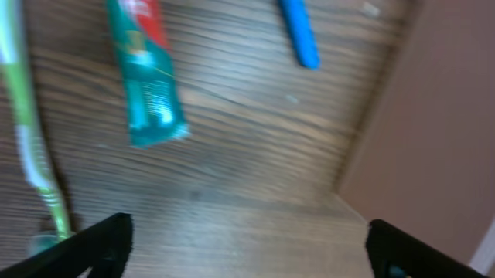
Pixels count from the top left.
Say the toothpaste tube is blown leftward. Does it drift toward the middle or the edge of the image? The edge
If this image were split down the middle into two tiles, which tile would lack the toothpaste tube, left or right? Right
